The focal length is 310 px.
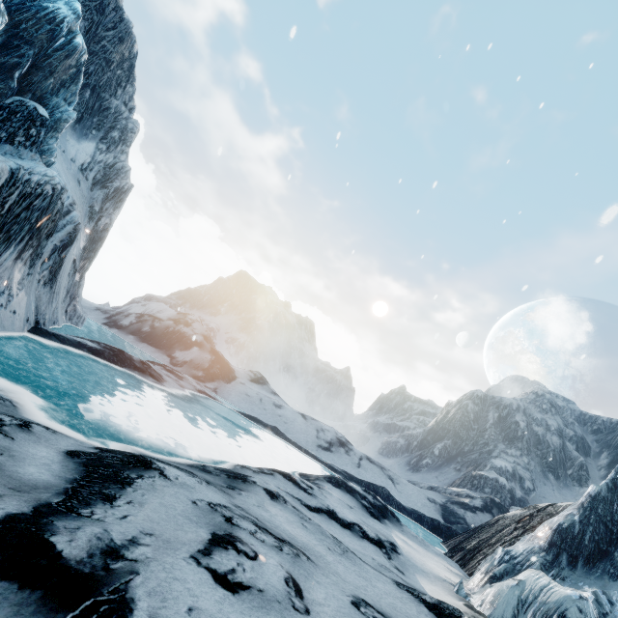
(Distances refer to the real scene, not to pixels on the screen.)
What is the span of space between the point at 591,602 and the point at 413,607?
295 inches

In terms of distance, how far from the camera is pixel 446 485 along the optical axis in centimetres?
4328

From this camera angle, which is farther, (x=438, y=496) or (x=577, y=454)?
(x=577, y=454)

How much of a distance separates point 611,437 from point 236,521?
73.4 meters

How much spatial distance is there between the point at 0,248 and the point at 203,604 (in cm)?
1395

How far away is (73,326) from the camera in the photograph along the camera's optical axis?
22.6 meters

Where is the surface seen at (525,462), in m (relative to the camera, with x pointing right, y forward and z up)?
(32.16, 45.84, -22.71)

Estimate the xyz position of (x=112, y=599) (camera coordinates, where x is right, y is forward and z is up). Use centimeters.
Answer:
(-173, 272, -256)

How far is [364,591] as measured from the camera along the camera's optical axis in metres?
5.50

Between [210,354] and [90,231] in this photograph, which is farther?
[210,354]

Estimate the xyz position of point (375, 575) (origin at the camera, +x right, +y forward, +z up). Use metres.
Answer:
(1.40, 6.55, -5.66)

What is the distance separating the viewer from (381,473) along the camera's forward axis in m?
32.0

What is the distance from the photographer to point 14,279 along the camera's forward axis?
12.1 metres

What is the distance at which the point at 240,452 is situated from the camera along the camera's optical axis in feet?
50.5

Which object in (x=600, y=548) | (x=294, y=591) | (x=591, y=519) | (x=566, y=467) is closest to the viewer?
(x=294, y=591)

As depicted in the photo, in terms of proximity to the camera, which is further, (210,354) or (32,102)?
(210,354)

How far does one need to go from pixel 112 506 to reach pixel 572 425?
73586 mm

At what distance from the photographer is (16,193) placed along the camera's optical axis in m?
11.0

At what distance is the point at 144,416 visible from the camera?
12.1 meters

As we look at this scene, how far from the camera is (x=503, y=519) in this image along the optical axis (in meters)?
18.1

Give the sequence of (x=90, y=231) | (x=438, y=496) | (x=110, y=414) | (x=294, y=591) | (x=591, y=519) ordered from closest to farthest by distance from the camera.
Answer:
(x=294, y=591) → (x=110, y=414) → (x=591, y=519) → (x=90, y=231) → (x=438, y=496)

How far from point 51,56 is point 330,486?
22.4 meters

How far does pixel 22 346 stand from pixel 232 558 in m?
13.0
